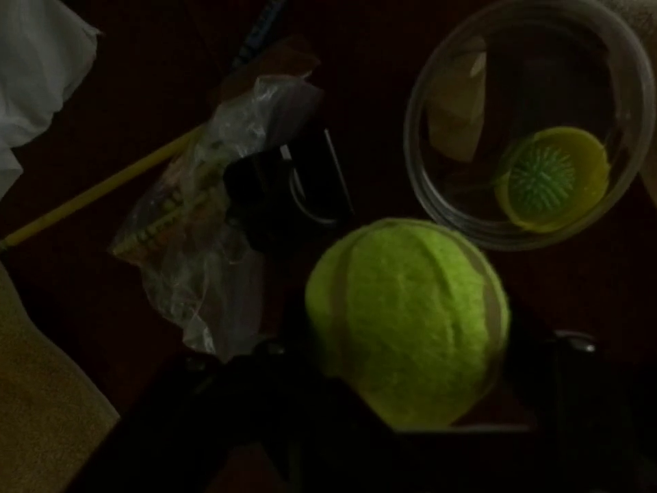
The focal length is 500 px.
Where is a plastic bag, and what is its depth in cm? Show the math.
Pixel: (193, 255)
Edge pixels: (176, 324), (235, 98)
Size in the image = sqrt((235 - 176)**2 + (324 - 98)**2) = 234 px
Physical size ~ 12.5 cm
Depth = focal length * physical size / size in the image = 500 * 12.5 / 234 = 26.7 cm
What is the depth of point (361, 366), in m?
0.135
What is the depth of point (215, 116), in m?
0.241
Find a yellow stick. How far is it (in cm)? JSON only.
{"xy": [175, 146], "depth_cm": 29.3}
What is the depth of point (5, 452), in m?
0.349
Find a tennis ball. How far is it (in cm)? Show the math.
Pixel: (406, 307)
Edge pixels: (326, 251), (492, 383)
Size in the image = sqrt((492 - 326)**2 + (383 - 251)**2) = 212 px
Physical size ~ 5.8 cm
Depth = focal length * physical size / size in the image = 500 * 5.8 / 212 = 13.7 cm
